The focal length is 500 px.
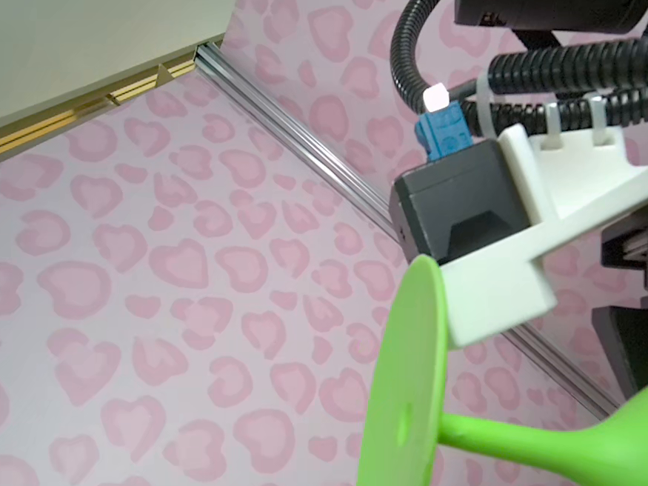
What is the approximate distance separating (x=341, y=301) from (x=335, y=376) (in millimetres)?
115

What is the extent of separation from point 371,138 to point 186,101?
0.955ft

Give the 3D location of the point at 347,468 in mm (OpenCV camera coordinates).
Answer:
(30, 258, 584)

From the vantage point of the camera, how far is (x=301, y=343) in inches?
26.18

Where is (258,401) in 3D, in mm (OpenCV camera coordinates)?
(-75, 178, 596)

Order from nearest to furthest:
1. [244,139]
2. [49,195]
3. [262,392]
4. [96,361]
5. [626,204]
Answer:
[626,204] < [96,361] < [262,392] < [49,195] < [244,139]

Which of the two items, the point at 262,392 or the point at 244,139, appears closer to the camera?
the point at 262,392

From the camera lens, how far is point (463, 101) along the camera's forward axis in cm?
14.4

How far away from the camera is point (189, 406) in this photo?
56.4cm

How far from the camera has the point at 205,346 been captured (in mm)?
614

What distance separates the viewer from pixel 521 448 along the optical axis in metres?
0.114

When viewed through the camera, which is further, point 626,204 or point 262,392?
point 262,392

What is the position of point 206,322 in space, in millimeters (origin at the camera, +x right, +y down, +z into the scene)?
(-141, 95, 633)

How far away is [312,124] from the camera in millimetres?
865

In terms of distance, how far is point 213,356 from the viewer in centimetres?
61.0

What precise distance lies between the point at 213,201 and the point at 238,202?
3.6 centimetres

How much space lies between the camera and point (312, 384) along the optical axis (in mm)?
635

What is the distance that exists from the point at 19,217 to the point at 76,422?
0.789 ft

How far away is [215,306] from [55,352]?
0.570ft

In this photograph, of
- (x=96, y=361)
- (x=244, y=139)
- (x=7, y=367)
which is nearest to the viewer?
(x=7, y=367)

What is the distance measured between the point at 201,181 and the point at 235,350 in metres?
0.252

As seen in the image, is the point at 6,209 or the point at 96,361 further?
the point at 6,209

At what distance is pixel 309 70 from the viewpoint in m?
0.827
